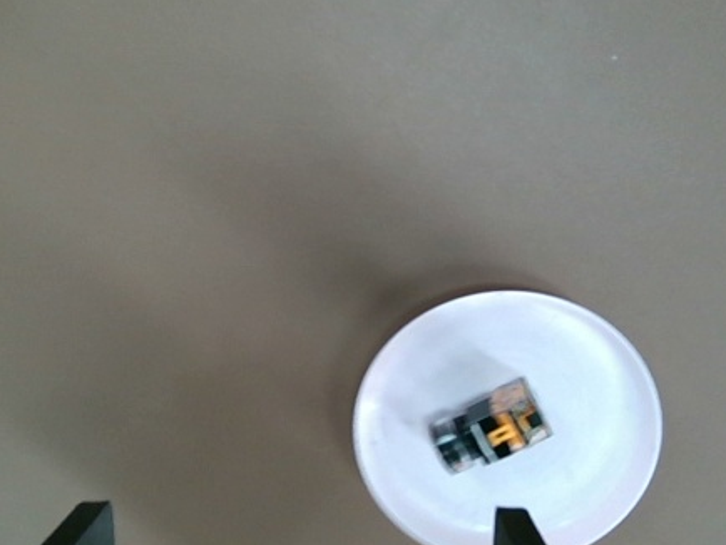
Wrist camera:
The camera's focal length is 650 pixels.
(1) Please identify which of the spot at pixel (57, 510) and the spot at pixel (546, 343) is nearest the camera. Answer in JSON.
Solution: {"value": "spot at pixel (546, 343)"}
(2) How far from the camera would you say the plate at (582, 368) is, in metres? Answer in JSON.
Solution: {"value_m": 0.399}
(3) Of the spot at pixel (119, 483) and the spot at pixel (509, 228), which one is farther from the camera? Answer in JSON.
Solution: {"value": "spot at pixel (119, 483)"}
